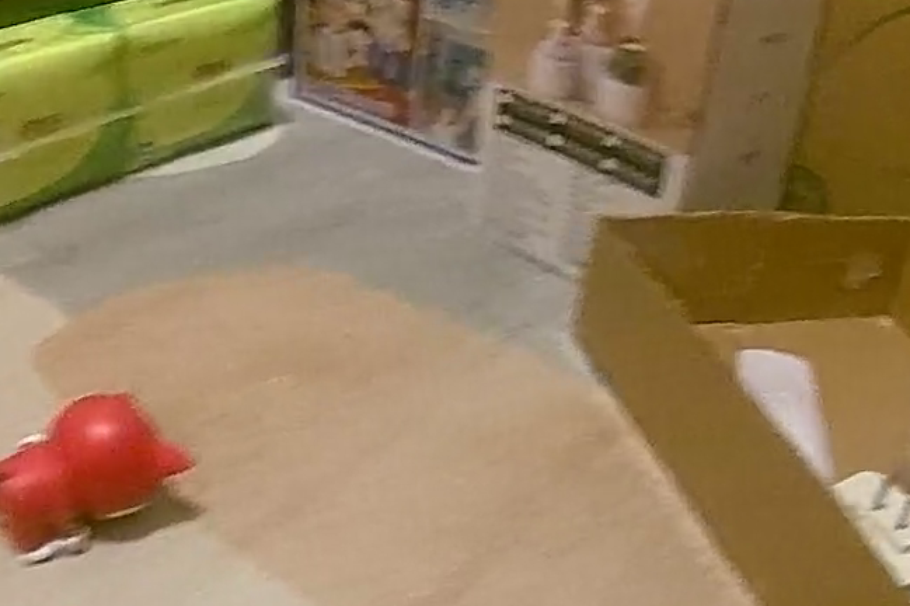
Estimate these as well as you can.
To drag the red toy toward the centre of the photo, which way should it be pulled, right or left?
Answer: Right.
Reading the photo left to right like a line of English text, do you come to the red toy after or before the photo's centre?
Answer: Before.
